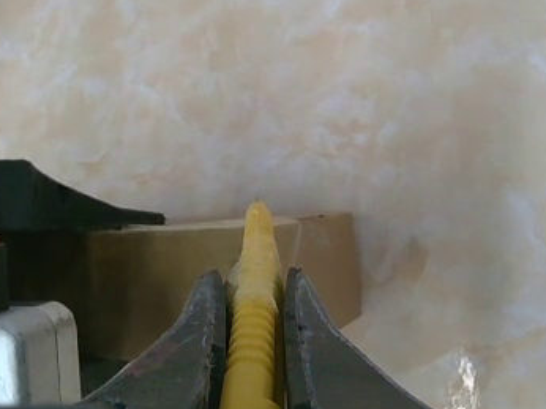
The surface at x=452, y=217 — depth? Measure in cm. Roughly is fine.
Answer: The surface at x=452, y=217 sits about 28 cm away.
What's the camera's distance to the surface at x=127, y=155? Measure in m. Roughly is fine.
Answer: Somewhere near 0.38 m.
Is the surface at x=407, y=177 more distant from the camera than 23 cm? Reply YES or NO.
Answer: YES
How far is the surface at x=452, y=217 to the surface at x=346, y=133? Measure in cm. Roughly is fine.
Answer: Estimated: 7 cm.
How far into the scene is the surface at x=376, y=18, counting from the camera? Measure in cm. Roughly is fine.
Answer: Its depth is about 32 cm.
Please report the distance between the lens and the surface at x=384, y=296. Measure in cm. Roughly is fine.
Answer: I'd say 29 cm.
